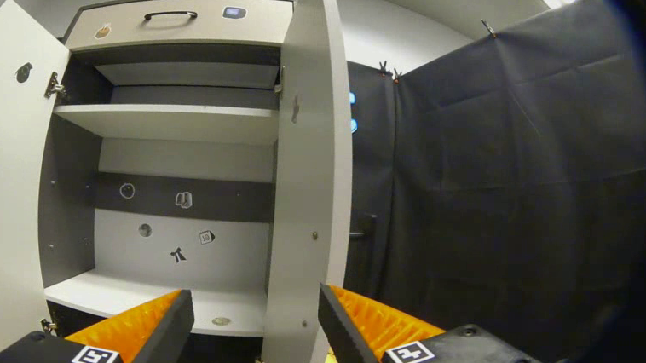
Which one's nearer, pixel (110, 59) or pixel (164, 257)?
pixel (110, 59)
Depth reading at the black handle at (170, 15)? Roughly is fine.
393 mm
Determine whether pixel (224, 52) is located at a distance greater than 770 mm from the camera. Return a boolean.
false
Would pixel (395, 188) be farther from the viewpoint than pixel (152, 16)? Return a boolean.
true
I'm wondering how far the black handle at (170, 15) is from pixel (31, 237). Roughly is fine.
572 mm
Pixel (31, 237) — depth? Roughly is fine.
258 mm
